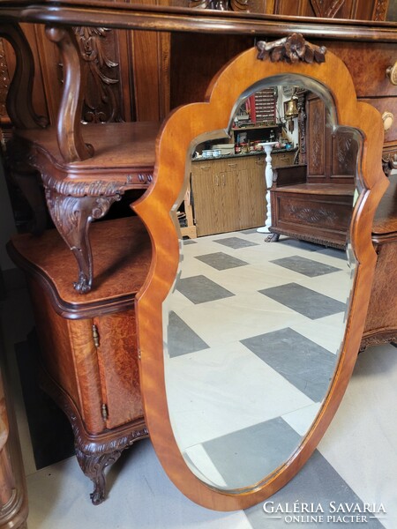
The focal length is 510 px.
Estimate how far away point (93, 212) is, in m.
1.055
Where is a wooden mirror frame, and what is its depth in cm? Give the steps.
Position in the image: (168, 254)
Edges: (200, 504), (281, 53)
Span in the image = √((281 − 200)² + (504 − 53)²) = 458 px
Real span ≈ 94.2 cm
Distance from the camera = focal length × real span / span in the image = 510 × 94.2 / 458 = 104.9 cm
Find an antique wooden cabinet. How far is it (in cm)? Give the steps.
Position in the image: (91, 339)
Edges: (93, 227), (101, 500)
Span in the image = √((101 − 93)² + (500 − 227)²) = 273 px
Real span ≈ 66.0 cm
Distance from the camera = focal length × real span / span in the image = 510 × 66.0 / 273 = 123.3 cm
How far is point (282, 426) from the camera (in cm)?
131.9
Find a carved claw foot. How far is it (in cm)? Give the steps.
Position in the image: (78, 220)
Edges: (77, 182), (83, 293)
Span in the image = √((83 − 77)² + (293 − 182)²) = 111 px
Real span ≈ 23.0 cm
Distance from the camera = focal length × real span / span in the image = 510 × 23.0 / 111 = 105.7 cm
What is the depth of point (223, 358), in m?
1.292
